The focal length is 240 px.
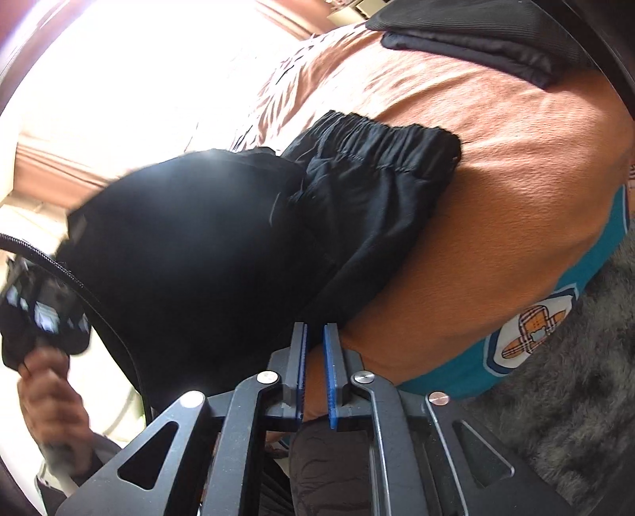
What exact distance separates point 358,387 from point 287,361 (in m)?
0.030

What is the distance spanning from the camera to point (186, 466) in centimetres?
4.6

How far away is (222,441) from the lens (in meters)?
0.052

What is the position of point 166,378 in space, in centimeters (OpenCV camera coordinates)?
(-8.8, 6.3, 12.8)

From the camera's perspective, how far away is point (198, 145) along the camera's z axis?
1.498 meters

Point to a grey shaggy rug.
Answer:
(575, 416)

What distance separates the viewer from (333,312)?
5.56 inches

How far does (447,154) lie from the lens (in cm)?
11.5

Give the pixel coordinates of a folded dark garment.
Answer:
(476, 40)

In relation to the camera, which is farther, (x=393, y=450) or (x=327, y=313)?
(x=327, y=313)

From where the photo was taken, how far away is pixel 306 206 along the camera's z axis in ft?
0.496

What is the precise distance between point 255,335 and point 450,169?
0.492 feet

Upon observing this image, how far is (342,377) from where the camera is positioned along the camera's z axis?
3.22 inches

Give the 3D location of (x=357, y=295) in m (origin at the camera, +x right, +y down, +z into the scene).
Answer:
(0.026, 0.011, 0.138)

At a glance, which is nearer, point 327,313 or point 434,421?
point 434,421

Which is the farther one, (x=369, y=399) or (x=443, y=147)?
(x=443, y=147)

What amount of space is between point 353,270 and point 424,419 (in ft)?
0.276

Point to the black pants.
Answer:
[377,190]

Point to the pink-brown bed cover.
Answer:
(516,158)

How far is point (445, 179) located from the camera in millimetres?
120

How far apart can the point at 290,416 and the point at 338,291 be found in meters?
0.078
